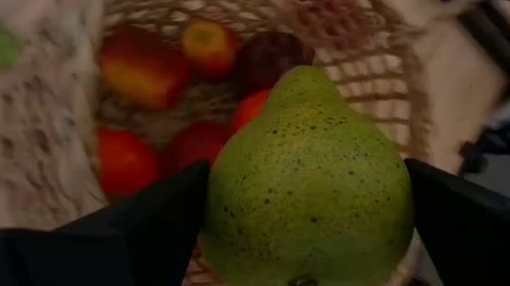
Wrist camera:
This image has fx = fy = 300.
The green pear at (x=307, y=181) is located 3cm from the end effector's fingertips.
